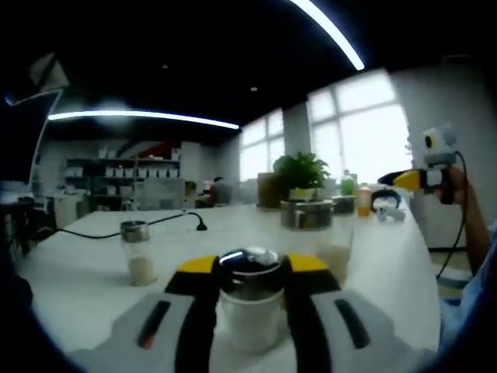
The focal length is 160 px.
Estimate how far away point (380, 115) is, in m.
1.658
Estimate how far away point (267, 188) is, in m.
1.132
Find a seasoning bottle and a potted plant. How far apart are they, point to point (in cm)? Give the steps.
Seasoning bottle: at (363, 201), depth ≈ 59.0 cm
Potted plant: at (303, 174), depth ≈ 95.6 cm
Gap in the image plane ≈ 22.2 cm
Depth gap = 95.6 − 59.0 = 36.6 cm
Total distance = √(gap in the image plane² + depth gap²) = √(22.2² + 36.6²) = 42.8 cm
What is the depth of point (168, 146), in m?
4.625
